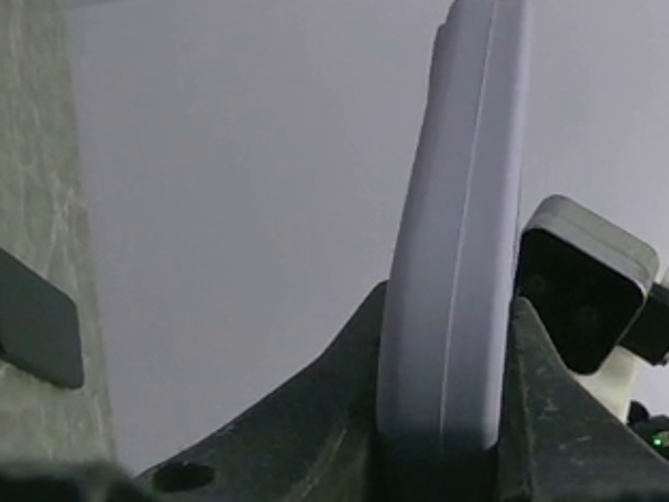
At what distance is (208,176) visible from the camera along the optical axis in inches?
36.03

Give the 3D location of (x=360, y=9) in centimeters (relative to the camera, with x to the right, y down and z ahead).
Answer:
(2.8, -24.7, 94.2)

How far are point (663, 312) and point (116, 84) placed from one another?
2.492 feet

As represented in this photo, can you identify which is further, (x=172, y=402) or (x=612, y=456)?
(x=172, y=402)

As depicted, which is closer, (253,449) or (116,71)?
(253,449)

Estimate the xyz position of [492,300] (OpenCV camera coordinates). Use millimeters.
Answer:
(16, 5, 91)

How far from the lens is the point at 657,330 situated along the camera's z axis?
27.4cm

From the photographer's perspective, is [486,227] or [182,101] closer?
[486,227]

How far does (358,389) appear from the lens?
102 millimetres

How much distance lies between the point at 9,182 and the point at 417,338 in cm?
64.6

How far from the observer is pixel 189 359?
879 millimetres

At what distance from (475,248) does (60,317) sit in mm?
667

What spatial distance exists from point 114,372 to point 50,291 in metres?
0.19

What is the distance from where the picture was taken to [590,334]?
0.28m

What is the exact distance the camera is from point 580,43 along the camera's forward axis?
920 mm

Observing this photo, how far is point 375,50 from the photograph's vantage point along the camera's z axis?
931mm

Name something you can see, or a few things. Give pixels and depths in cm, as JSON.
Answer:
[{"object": "phone case", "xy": [460, 195], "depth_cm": 9.6}]

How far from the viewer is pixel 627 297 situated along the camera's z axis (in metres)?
0.27
